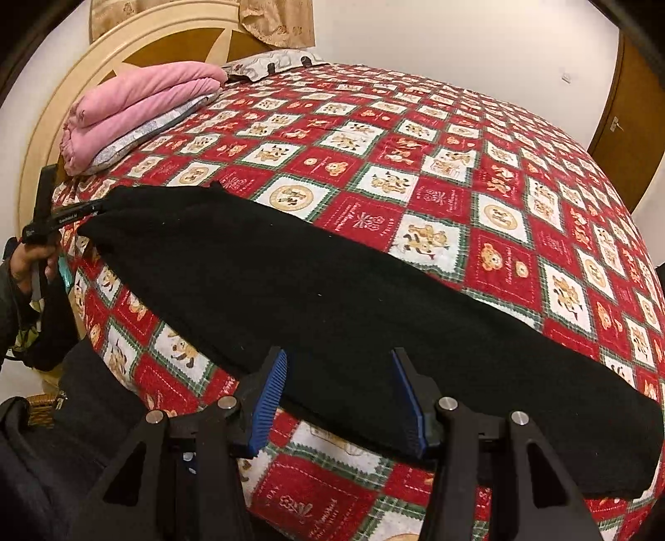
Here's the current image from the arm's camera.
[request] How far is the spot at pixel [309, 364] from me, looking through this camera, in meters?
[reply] 0.188 m.
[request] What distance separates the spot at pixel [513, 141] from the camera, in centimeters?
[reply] 47.0 cm.
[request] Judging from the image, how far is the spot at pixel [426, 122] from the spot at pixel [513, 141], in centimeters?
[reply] 25.5 cm.
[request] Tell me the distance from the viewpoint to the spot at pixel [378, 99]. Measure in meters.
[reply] 0.552 m.
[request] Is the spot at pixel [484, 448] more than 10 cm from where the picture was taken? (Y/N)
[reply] N.
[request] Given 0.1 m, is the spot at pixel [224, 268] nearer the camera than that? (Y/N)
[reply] N.
